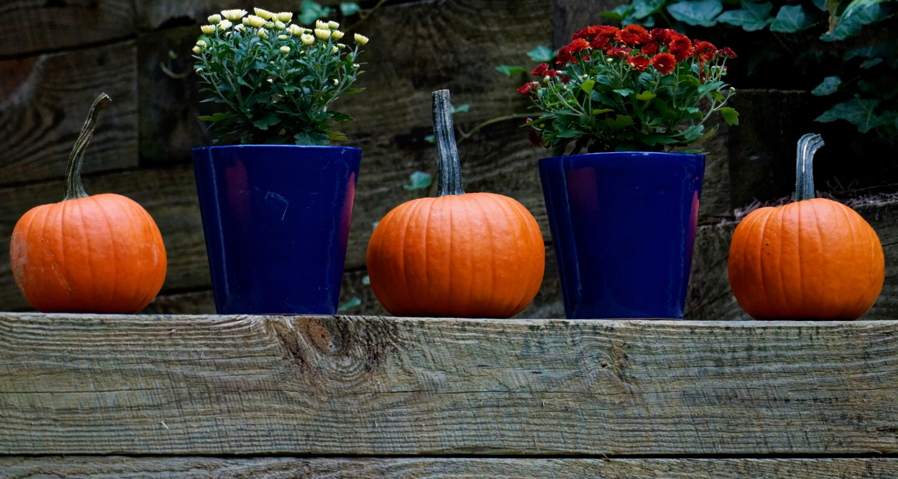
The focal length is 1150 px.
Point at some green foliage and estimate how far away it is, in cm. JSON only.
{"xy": [275, 80], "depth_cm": 117.9}
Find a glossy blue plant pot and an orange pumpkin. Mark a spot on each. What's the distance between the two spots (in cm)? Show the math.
Glossy blue plant pot: at (276, 225), depth ≈ 115.1 cm
Orange pumpkin: at (455, 246), depth ≈ 113.7 cm
Difference in the image plane ≈ 18.0 cm
Depth difference = 115.1 − 113.7 = 1.4 cm
Total distance = √(difference in the image plane² + depth difference²) = √(18.0² + 1.4²) = 18.1 cm
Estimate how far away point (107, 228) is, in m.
1.132
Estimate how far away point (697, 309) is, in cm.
158.8
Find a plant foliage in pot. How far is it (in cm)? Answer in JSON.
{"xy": [277, 161], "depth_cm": 114.6}
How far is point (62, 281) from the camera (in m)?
1.123
